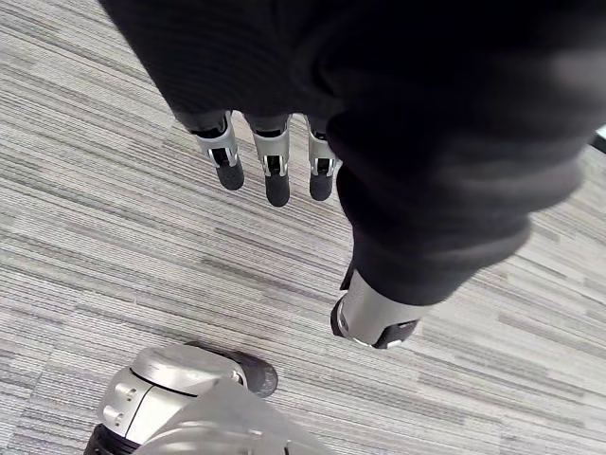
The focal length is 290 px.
Q1. Kindly provide the distance between the spot at pixel 147,227 and the spot at pixel 230,211. (Unit: inches) Number only.
A1. 6.0

Q2. Give me the direct distance from the spot at pixel 205,318 to the spot at pixel 219,211. (Unit: inches) Number only.
A2. 8.2

Q3. I'd like the distance from the camera to the spot at pixel 520,282. (Unit: inches) Number only.
A3. 31.1

Q4. Less than 10 in between the lens and the spot at pixel 219,211? Return a boolean.
A4. False

